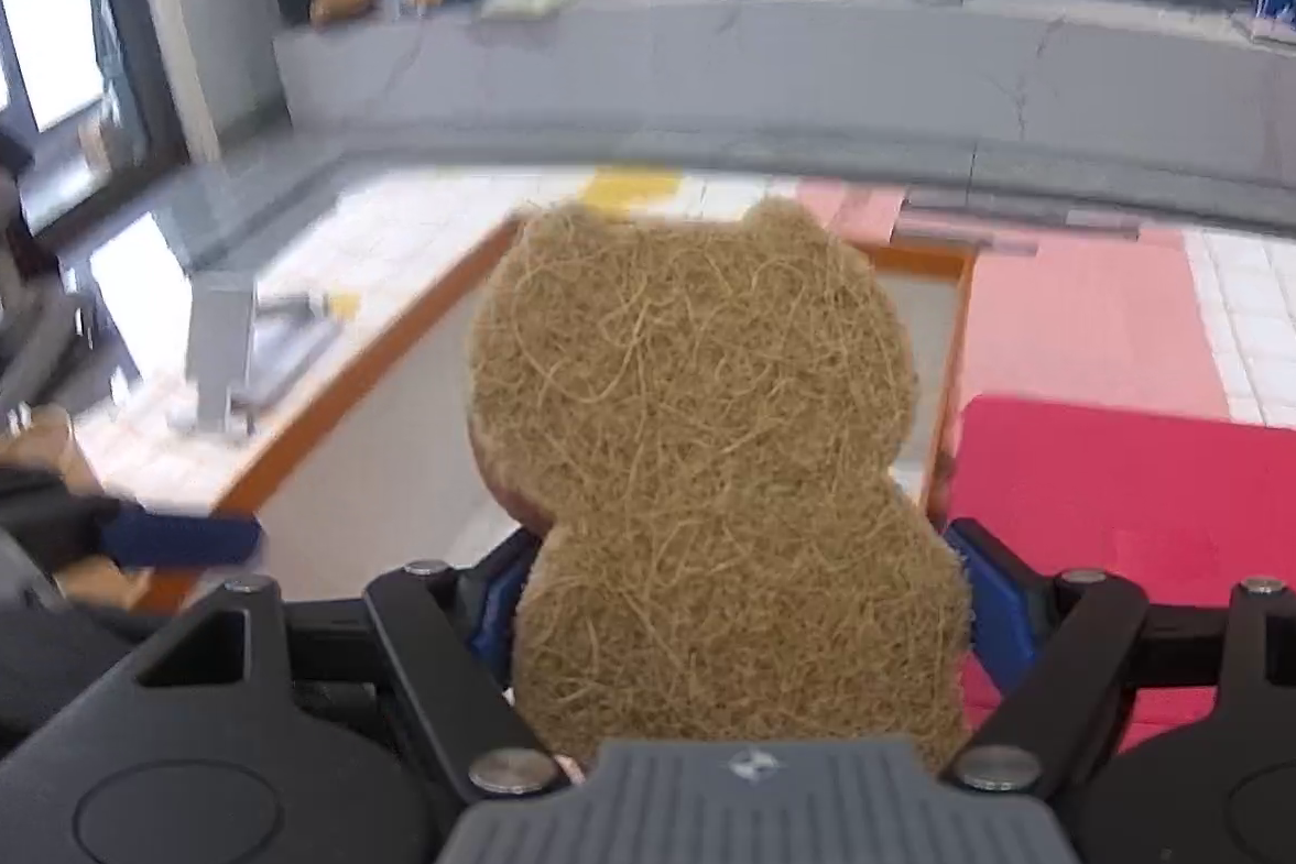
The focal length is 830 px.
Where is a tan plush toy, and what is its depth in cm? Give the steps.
Location: (694, 402)
Edge pixels: (493, 489), (892, 483)
Size in the image = √((892 − 493)² + (489 − 483)²) = 399 px
True size ≈ 5.4 cm
Depth = focal length × true size ÷ size in the image = 830 × 5.4 ÷ 399 = 11.2 cm
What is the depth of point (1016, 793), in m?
0.053
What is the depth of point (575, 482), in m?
0.104
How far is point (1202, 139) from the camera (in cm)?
151.0
